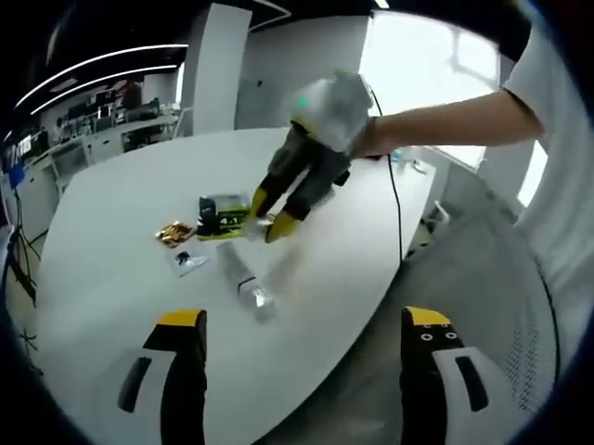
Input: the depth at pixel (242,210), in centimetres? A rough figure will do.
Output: 40 cm
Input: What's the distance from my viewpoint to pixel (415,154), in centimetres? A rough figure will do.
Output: 132 cm
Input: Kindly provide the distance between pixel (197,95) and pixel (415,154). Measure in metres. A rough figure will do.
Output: 2.71 m
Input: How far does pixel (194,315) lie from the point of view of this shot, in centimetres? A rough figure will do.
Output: 9 cm
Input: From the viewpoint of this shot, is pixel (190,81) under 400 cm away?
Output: yes
